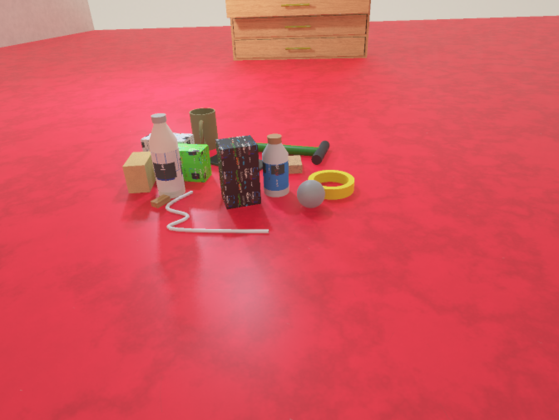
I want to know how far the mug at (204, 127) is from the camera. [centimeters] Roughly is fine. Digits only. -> 108
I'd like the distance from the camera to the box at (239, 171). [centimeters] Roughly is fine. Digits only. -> 78
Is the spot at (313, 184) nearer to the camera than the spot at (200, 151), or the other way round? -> spot at (313, 184)
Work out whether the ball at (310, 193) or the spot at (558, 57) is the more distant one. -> spot at (558, 57)
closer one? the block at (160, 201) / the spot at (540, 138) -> block at (160, 201)
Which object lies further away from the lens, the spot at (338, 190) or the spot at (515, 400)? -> spot at (338, 190)
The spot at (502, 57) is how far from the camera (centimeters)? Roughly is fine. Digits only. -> 226
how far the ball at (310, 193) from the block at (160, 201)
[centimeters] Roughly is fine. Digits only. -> 32
